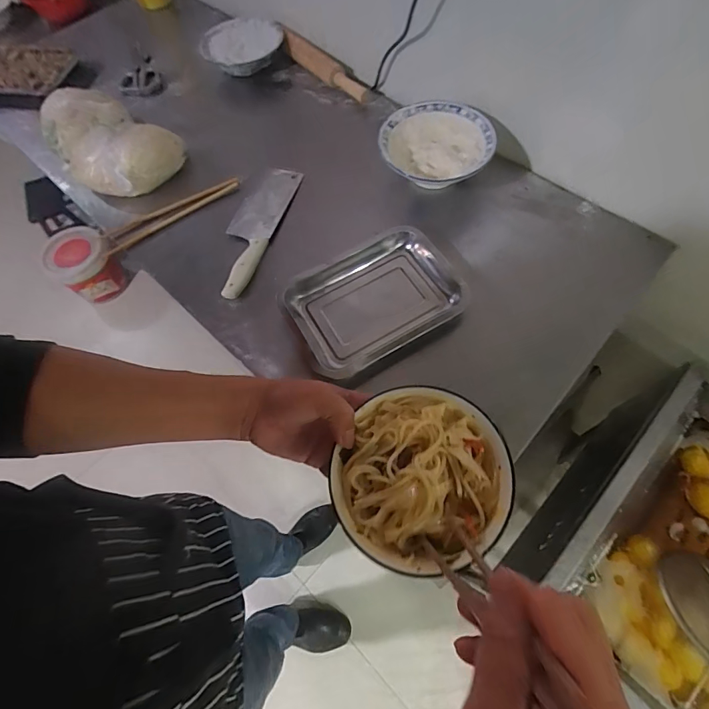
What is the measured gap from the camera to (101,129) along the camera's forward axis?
709 mm

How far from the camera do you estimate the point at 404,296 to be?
62.4 cm

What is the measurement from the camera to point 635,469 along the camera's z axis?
1.977 ft

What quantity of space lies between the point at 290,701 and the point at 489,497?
1143mm

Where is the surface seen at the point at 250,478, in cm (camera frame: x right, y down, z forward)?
(-31.8, 38.0, 132.3)

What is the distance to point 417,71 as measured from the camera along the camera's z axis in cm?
82.0

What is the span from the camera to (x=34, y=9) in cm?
105.9

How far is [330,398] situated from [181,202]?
56.6cm

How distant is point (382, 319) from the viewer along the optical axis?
24.21 inches

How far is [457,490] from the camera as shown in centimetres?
34.1

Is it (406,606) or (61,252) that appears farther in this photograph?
(61,252)

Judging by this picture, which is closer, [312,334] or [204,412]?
[204,412]

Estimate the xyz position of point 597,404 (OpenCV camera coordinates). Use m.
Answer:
(0.611, 0.122, 1.017)

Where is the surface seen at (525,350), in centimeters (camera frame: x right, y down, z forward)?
(36.0, -1.0, 85.2)

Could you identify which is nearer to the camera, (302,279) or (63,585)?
(63,585)

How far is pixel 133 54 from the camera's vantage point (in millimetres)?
872

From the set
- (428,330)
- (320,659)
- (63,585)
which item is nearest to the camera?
(63,585)

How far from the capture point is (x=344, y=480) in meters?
0.354

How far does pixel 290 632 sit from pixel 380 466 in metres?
0.931

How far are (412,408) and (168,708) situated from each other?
327 mm

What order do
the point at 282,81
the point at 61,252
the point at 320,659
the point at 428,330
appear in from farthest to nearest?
1. the point at 61,252
2. the point at 320,659
3. the point at 282,81
4. the point at 428,330

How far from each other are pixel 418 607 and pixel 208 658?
884 millimetres

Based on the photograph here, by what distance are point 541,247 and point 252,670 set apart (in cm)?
82.7
